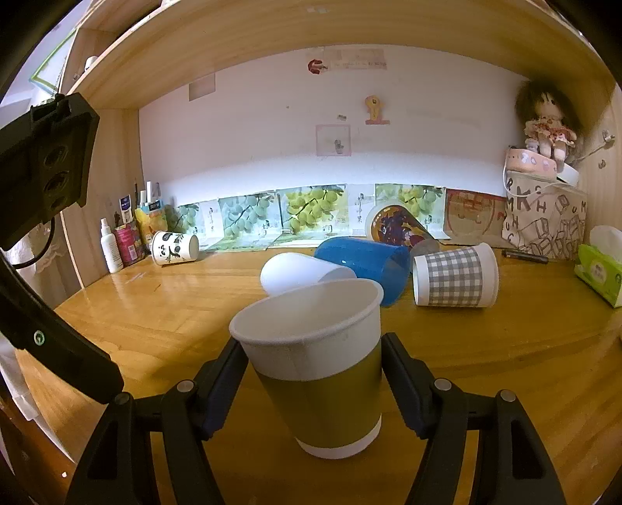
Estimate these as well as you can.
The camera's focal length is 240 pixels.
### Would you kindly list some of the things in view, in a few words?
Paper cups, doll, tissue pack, spray bottle, desk

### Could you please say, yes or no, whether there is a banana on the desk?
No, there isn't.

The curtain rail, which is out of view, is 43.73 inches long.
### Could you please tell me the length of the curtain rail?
The curtain rail is 43.73 inches long.

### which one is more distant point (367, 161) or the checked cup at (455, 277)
Point (367, 161).

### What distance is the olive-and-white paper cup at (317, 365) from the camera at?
0.078 metres.

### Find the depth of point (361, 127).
0.419 metres.

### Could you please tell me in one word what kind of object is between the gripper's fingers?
Cup

